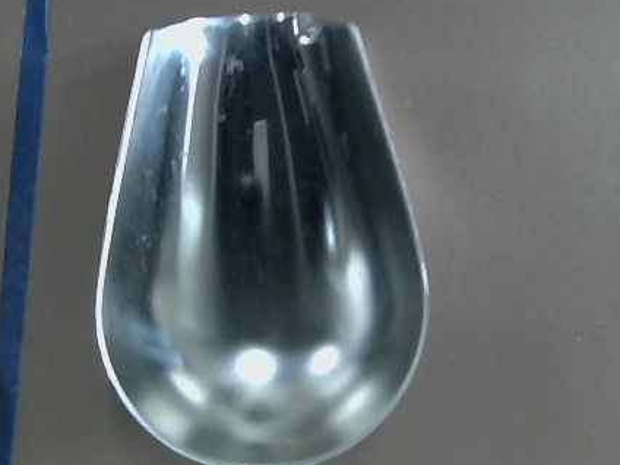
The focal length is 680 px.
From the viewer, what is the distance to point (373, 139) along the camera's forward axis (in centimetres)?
23.6

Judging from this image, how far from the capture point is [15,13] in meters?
0.239

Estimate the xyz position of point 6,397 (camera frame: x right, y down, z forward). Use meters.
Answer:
(-0.110, 0.059, 0.245)

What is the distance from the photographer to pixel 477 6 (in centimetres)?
23.9

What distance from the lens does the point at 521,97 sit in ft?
0.789

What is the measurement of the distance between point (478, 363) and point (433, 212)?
56 mm

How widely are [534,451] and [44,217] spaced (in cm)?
19.4

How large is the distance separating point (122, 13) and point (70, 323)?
0.113m

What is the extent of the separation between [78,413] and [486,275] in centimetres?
15.4

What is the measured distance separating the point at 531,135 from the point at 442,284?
0.062 m

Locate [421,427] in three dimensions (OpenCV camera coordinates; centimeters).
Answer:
(4.0, 6.9, 24.5)

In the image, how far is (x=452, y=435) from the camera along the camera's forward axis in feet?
0.806

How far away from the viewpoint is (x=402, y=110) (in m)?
0.240

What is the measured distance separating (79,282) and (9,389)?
0.152 feet

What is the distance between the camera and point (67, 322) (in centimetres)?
24.4

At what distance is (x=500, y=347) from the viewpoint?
9.63 inches

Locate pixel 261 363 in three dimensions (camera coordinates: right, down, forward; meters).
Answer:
(-0.016, 0.043, 0.225)

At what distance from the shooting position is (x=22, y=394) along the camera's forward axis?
24.5cm
